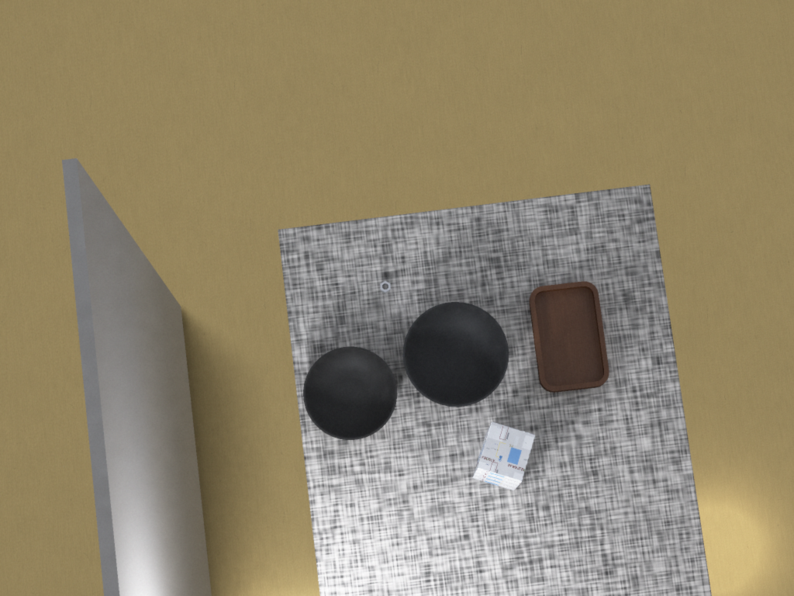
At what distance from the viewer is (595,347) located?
300.9 cm

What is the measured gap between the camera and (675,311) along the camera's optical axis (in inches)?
145.06

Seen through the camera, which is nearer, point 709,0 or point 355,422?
point 355,422

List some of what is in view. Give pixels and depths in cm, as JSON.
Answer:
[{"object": "tray", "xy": [568, 337], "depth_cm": 301.2}]

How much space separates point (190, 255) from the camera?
370.4cm

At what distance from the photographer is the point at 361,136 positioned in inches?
147.42

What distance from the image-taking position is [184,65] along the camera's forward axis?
148.40 inches

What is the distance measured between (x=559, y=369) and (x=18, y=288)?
1.228 meters

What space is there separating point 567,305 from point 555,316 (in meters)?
0.026

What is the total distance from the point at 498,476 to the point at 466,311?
0.305m

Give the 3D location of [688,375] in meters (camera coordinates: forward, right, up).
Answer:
(3.663, 0.571, -0.152)

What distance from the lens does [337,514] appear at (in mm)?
2968

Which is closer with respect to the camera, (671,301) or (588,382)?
(588,382)

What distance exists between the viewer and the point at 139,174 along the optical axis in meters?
3.732

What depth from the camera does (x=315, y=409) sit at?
297.6 centimetres

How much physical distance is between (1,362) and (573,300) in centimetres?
124.6

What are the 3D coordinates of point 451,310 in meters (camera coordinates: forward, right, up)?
(2.990, 0.087, -0.020)
